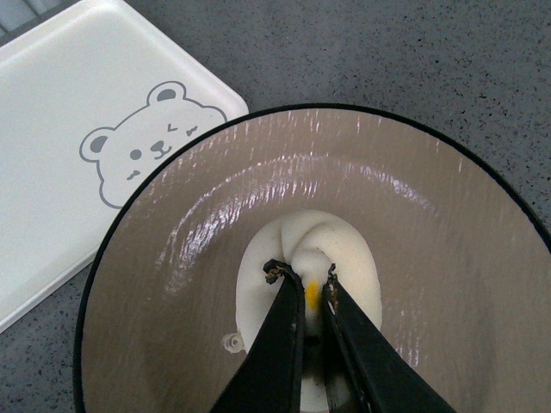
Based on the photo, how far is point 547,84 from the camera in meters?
0.24

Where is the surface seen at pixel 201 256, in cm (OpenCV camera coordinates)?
(-4.1, 2.5, 19.2)

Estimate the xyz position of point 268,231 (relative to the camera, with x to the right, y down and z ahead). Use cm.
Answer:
(-0.2, 0.6, 10.8)

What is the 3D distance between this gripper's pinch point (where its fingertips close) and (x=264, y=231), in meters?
0.02

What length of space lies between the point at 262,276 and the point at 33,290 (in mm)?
200

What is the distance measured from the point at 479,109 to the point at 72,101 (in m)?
0.34

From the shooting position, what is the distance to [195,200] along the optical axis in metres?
0.20

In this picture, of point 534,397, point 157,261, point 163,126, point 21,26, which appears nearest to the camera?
point 534,397

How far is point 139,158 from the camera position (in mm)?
266

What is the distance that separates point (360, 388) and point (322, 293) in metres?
0.03

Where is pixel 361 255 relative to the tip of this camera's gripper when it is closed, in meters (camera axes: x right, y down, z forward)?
(0.017, -0.008, 0.001)

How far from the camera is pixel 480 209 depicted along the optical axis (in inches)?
6.38

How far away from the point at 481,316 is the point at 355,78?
195mm

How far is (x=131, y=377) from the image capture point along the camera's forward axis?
0.15 metres

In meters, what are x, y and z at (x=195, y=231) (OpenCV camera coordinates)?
(-0.045, 0.011, 0.194)

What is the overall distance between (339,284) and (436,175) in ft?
0.38

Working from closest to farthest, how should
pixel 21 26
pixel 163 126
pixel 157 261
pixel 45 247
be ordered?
pixel 157 261 < pixel 45 247 < pixel 163 126 < pixel 21 26

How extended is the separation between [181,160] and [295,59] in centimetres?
15.7

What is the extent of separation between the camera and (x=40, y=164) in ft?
0.91

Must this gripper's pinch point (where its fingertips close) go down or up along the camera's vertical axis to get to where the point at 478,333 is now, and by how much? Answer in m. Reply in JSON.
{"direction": "down", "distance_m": 0.032}

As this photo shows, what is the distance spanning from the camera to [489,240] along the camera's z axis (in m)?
0.16

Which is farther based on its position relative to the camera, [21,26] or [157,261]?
[21,26]

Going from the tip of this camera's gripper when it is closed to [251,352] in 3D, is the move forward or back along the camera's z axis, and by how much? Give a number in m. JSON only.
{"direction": "back", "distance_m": 0.034}

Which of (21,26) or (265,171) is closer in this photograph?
(265,171)

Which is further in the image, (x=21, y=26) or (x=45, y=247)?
(x=21, y=26)

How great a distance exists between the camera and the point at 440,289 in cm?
16.4

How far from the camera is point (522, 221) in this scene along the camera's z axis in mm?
150
